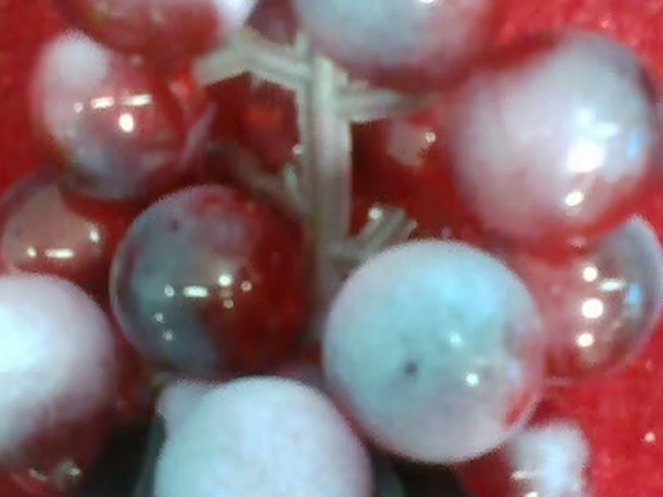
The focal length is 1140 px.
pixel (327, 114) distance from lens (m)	0.12
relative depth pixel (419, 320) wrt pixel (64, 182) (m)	-0.03
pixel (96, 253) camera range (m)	0.13
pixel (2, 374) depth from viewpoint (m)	0.11
